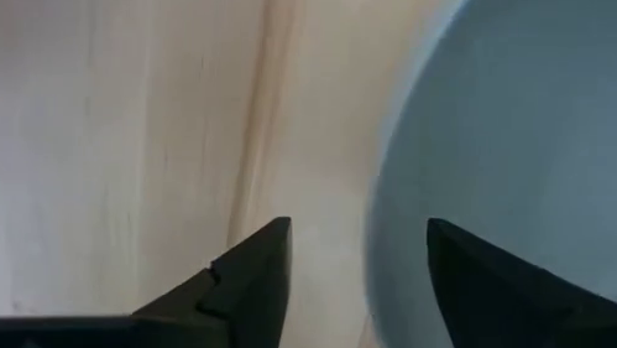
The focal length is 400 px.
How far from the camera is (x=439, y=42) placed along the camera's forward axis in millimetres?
132

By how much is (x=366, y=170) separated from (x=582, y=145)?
0.275ft

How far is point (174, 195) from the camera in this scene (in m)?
0.157

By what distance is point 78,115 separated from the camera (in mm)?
147

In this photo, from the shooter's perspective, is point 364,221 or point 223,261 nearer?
point 223,261

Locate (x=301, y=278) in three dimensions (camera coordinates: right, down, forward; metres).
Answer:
(-0.003, 0.043, 0.168)

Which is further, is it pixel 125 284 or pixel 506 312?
pixel 125 284

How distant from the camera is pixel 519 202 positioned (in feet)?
0.505

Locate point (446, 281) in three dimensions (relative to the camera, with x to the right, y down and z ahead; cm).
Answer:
(3.2, 2.5, 9.1)

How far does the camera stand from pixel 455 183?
14.8 centimetres

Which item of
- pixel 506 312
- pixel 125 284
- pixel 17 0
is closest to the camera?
pixel 506 312

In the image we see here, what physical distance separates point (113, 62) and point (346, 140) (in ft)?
0.288

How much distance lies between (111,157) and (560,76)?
16.7cm

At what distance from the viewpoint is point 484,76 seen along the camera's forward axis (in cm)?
13.7

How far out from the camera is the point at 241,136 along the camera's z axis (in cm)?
15.1

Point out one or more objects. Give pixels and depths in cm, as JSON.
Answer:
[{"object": "pale grey-green bowl", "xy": [568, 124], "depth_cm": 14.6}]

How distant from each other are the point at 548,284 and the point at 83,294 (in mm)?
169

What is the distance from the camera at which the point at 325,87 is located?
0.146 meters
